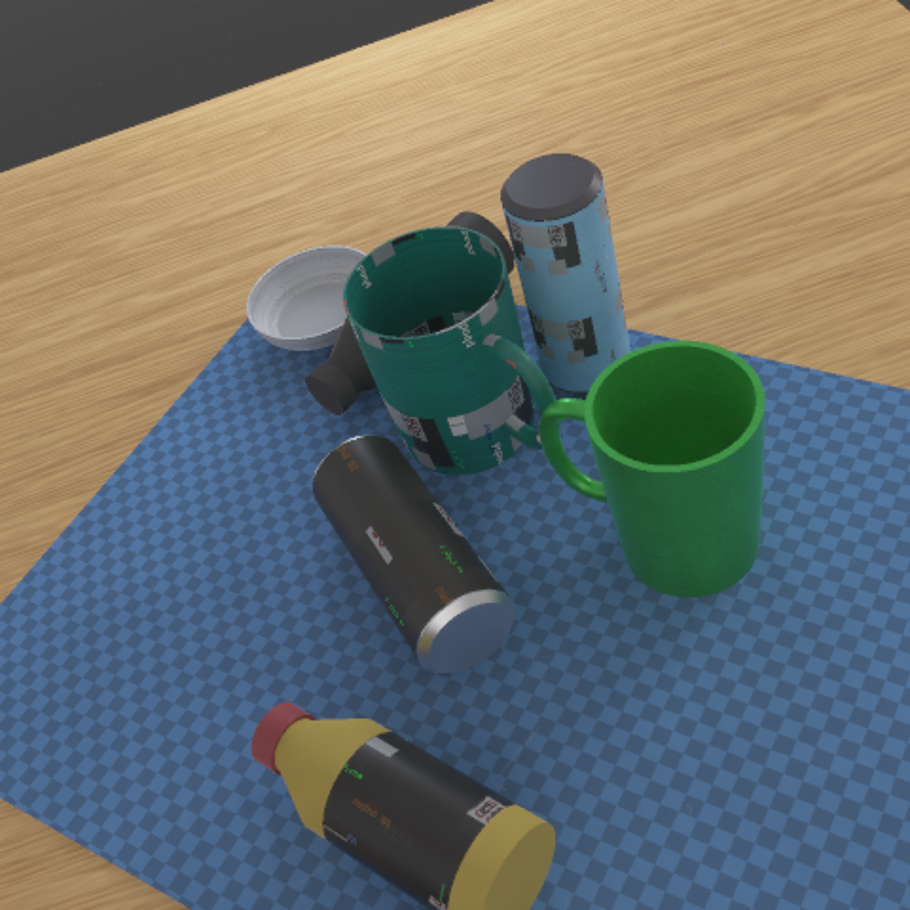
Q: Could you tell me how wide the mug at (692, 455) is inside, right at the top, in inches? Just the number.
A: 2.8
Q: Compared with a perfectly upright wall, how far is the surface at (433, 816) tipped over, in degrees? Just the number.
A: 89
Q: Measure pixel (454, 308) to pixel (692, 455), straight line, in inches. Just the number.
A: 6.5
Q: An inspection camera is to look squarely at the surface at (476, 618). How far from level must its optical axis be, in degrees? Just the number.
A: 0
